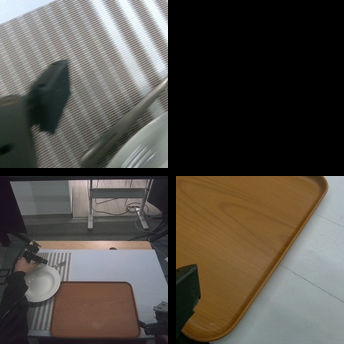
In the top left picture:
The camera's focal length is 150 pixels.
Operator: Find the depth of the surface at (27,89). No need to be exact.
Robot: 13 centimeters
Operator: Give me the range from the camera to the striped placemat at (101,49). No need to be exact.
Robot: 13 centimeters
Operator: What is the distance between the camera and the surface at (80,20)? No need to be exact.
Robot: 14 centimeters
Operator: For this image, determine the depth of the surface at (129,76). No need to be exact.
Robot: 13 centimeters
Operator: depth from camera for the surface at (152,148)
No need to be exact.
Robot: 12 centimeters
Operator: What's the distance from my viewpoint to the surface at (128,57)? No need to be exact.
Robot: 13 centimeters
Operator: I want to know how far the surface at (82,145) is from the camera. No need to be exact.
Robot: 12 centimeters
